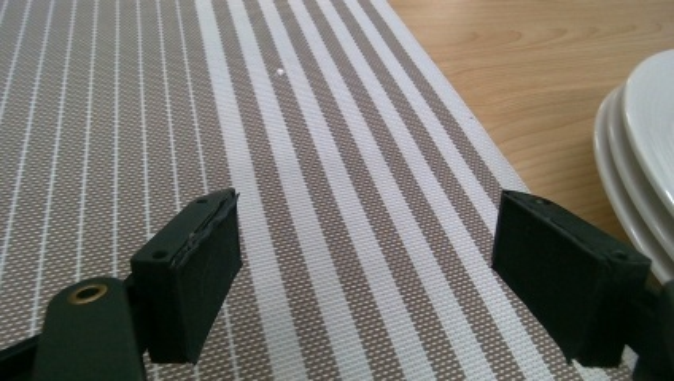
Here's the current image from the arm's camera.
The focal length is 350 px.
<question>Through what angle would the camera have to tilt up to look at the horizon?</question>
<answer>55 degrees</answer>
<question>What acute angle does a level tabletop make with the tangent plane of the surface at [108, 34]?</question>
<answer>0 degrees</answer>
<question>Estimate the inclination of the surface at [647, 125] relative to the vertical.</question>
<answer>75 degrees</answer>
